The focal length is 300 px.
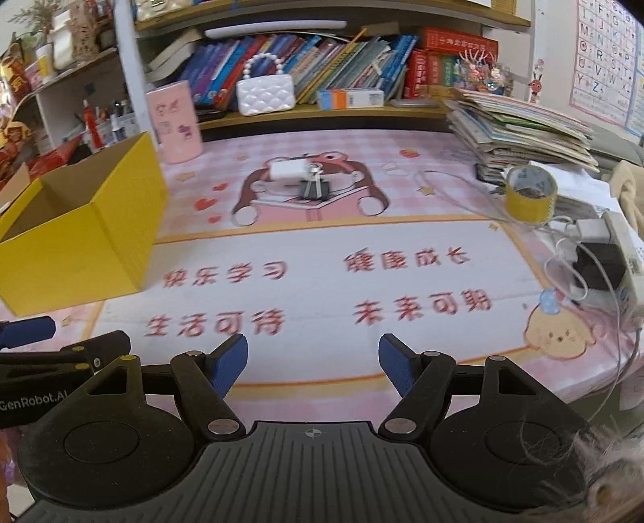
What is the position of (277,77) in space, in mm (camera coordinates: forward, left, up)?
(548, 73, 406)

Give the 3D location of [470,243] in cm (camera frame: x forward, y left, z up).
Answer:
(31.1, -18.3, 2.8)

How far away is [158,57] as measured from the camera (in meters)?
0.506

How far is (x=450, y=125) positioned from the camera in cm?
56.1

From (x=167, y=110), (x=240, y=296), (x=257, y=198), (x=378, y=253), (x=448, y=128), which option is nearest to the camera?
(x=240, y=296)

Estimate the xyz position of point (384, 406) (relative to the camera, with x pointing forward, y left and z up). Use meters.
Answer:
(0.195, -0.053, -0.100)

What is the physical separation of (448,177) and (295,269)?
0.302 meters

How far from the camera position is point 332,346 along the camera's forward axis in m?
0.234

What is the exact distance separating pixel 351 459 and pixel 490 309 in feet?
0.834

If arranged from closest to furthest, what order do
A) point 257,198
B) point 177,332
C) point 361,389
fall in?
point 361,389 < point 177,332 < point 257,198

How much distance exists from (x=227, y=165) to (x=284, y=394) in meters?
0.416

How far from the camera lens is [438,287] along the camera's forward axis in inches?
10.63

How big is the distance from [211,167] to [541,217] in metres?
0.532

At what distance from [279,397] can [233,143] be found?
0.534 m

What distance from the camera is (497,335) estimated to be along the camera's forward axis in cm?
22.4

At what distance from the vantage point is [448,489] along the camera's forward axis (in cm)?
3.7

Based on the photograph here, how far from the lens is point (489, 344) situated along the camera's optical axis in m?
0.220

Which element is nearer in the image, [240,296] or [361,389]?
[361,389]

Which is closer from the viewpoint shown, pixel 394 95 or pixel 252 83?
pixel 252 83

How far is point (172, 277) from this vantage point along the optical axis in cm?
30.2

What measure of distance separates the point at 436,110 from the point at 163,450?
0.753m

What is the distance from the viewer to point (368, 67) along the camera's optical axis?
57.1 centimetres

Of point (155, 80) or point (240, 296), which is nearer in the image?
point (240, 296)
